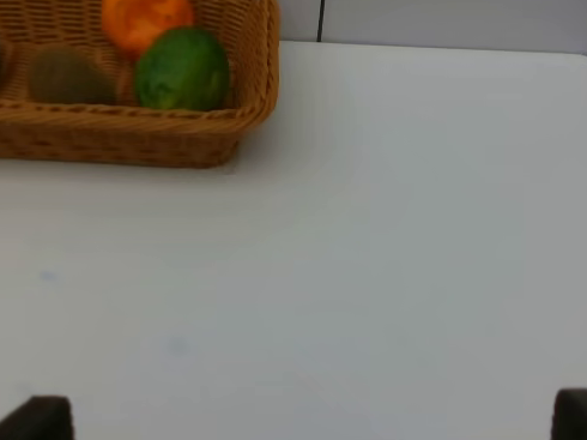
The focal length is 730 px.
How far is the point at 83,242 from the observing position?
49.1 cm

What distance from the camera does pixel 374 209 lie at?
52.8cm

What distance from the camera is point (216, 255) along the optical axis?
48.9 cm

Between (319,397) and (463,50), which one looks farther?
(463,50)

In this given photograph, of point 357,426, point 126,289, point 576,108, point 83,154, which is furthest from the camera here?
point 576,108

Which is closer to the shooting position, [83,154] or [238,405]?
[238,405]

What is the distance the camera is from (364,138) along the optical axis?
582 millimetres

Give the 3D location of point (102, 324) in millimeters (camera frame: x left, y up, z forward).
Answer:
(117, -64, 445)

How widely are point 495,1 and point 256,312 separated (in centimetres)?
36.9

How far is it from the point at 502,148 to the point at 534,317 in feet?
0.55

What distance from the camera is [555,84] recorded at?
2.125ft

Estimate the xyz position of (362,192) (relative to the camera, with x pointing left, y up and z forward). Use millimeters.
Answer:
(-51, 20, 540)

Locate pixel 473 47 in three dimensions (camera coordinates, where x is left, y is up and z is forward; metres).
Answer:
(-0.166, 0.158, 0.679)

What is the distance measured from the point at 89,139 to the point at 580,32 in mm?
444

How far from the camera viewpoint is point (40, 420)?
103mm

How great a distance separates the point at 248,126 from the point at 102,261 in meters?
0.13

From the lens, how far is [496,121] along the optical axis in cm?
60.7

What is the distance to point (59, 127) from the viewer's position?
47.9 centimetres

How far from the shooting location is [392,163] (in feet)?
1.85

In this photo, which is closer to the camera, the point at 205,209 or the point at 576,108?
the point at 205,209

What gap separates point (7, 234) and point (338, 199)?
0.23 meters

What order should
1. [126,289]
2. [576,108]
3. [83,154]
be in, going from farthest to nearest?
[576,108] → [83,154] → [126,289]

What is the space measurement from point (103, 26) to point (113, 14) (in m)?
0.02
